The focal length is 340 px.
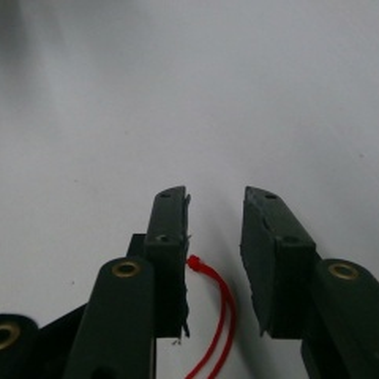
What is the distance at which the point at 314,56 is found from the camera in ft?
0.570

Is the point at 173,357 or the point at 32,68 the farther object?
the point at 32,68

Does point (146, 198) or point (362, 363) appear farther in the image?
point (146, 198)

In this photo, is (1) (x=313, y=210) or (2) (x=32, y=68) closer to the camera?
(1) (x=313, y=210)

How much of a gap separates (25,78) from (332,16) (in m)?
0.177

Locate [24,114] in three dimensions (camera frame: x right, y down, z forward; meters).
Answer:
(-0.090, -0.041, 0.185)

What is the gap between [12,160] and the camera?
0.169m

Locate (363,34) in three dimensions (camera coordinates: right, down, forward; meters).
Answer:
(0.089, -0.080, 0.176)

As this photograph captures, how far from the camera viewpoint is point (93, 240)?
5.52 inches

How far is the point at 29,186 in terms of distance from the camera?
159 mm

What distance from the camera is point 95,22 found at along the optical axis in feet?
0.714

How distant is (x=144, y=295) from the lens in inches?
2.39

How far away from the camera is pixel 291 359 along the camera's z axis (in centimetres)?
10.9

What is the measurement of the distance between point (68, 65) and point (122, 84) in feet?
0.136

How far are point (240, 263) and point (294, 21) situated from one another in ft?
0.460

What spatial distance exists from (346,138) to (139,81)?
0.107 metres

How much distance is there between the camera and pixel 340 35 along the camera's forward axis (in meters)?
0.178
